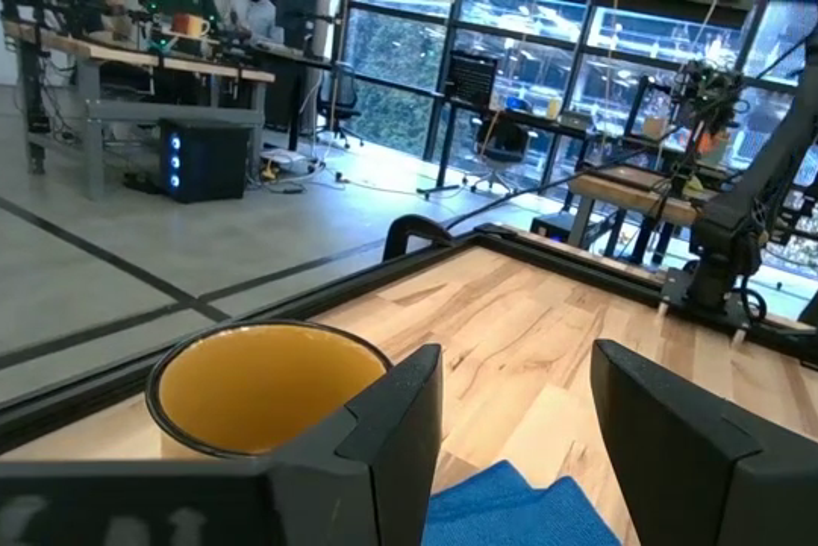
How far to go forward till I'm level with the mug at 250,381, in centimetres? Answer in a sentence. Along the tool axis, the mug at 250,381 sits beyond the tool tip by 14.0 centimetres.
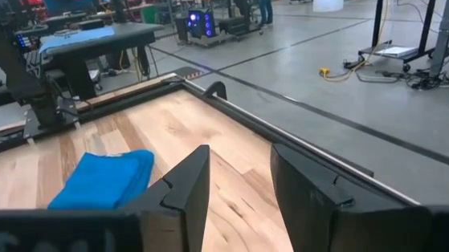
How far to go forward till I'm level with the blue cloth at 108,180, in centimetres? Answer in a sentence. Along the tool axis, the blue cloth at 108,180 sits beyond the tool tip by 27.8 centimetres.
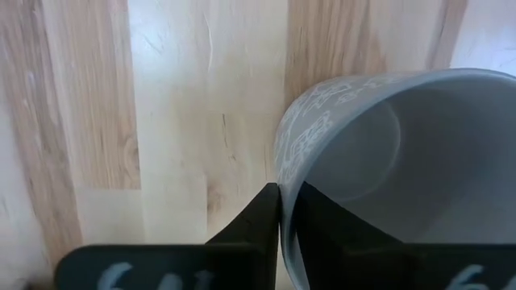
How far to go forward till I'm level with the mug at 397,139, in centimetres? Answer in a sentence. Along the tool axis, the mug at 397,139 sits beyond the tool tip by 6.0 centimetres.
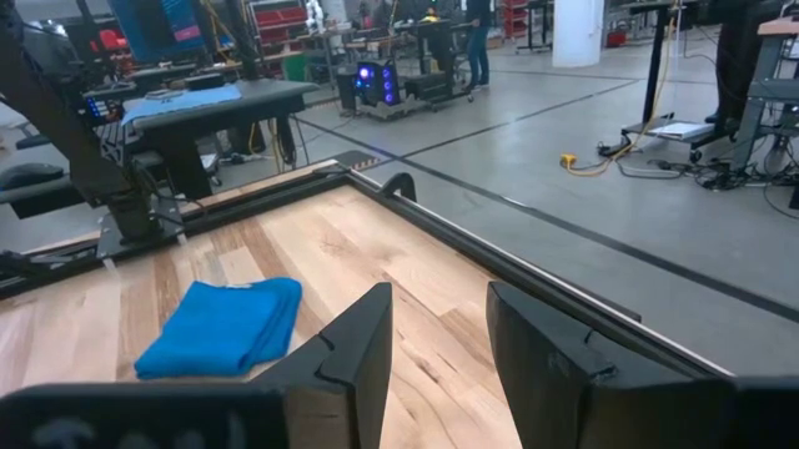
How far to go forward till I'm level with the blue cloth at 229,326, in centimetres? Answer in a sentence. Along the tool axis, the blue cloth at 229,326 sits beyond the tool tip by 27.7 centimetres.
